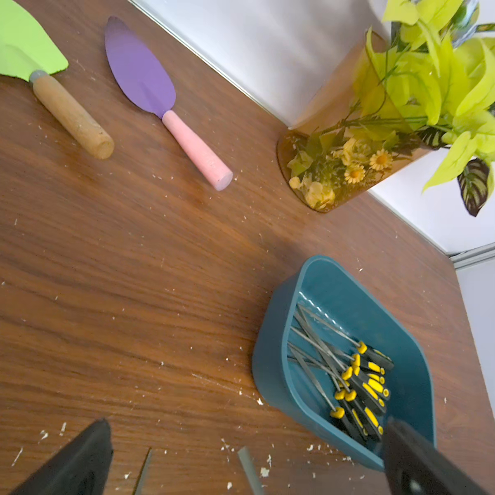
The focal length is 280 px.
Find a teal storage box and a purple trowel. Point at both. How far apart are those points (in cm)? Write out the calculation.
Teal storage box: at (326, 284), depth ≈ 35.3 cm
Purple trowel: at (140, 73), depth ≈ 32.4 cm
Difference in the image plane ≈ 32.4 cm
Depth difference = 35.3 - 32.4 = 2.9 cm
Distance = √(difference in the image plane² + depth difference²) = √(32.4² + 2.9²) = 32.5 cm
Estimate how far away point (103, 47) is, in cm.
31.5
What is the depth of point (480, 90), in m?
0.246
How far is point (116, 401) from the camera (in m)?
0.214
